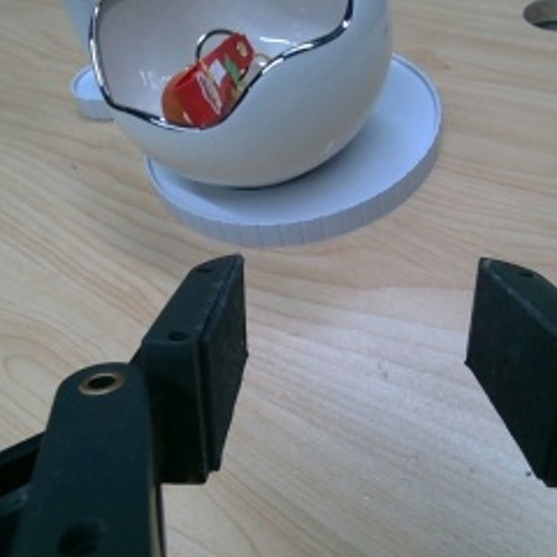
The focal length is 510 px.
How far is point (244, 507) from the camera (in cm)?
17.6
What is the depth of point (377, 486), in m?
0.174
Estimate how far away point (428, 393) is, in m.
0.192
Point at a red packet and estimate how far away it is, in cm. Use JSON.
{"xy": [203, 87], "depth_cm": 23.1}
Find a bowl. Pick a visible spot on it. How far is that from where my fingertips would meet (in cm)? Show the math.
Where the fingertips would meet: pixel (357, 307), depth ≈ 11.2 cm
Bowl: pixel (298, 114), depth ≈ 19.5 cm
Forward = object depth - fingertip depth = 19.5 - 11.2 = 8.3 cm
Right of the fingertips ≈ -1.6 cm
Down from the fingertips ≈ -7.0 cm
Straight-line distance = √(forward² + right² + down²) = √(8.3² + (-1.6)² + (-7.0)²) = 11.0 cm
